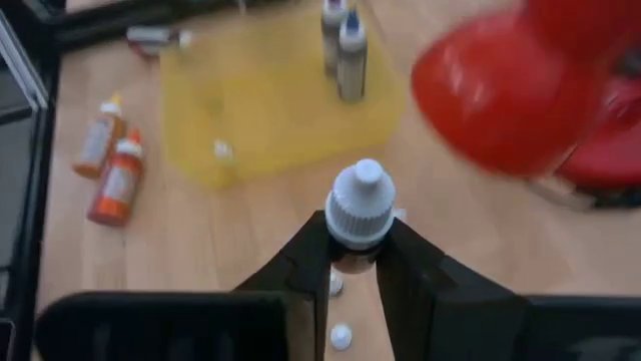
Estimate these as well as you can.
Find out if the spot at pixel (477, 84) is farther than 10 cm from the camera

yep

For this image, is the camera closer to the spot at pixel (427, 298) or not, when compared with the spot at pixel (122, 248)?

yep

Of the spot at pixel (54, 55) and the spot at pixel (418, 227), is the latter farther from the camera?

nope

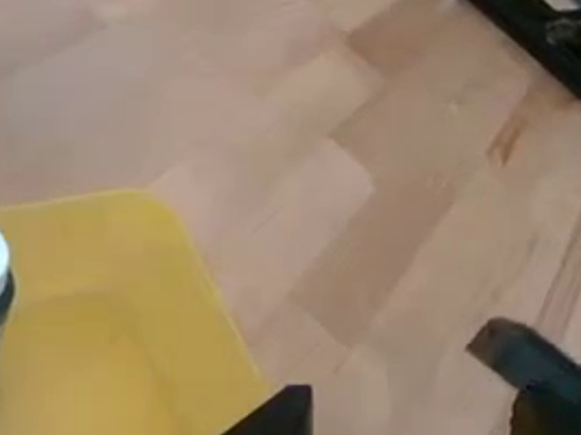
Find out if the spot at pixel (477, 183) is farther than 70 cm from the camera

nope

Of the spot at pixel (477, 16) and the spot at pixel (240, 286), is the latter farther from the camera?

nope

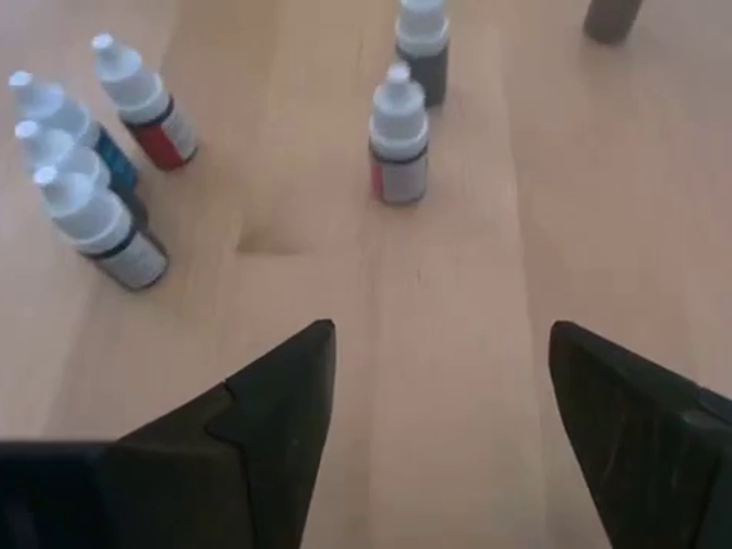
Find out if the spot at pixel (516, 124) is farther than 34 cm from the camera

nope

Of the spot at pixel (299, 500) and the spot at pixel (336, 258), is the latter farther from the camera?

yep

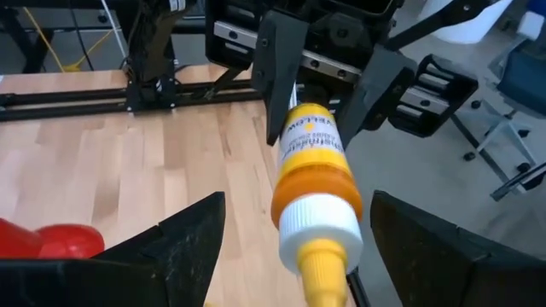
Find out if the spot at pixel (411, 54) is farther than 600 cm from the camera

nope

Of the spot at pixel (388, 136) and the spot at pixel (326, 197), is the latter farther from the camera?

nope

